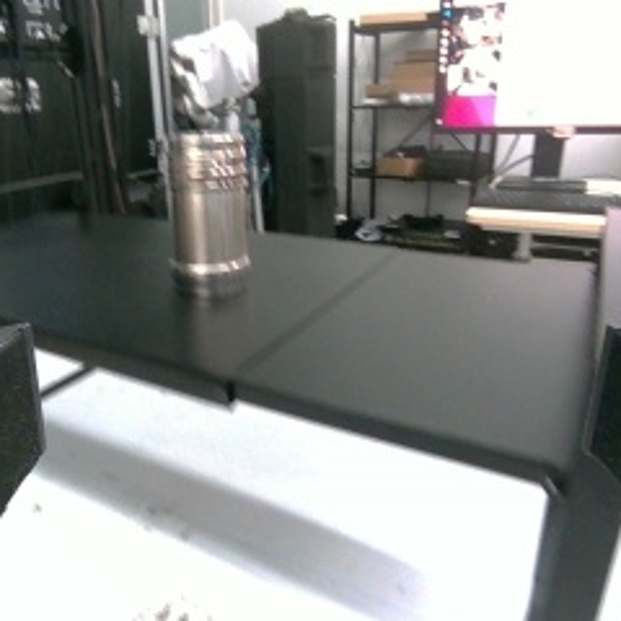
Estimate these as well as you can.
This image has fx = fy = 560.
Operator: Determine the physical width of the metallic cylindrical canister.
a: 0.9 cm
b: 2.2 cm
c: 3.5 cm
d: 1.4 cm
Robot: c
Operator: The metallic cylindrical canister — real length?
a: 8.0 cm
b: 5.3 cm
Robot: a
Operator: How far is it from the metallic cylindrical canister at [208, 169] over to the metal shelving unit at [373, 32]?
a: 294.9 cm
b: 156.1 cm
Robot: a
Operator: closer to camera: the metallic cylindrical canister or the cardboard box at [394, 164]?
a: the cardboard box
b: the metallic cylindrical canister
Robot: b
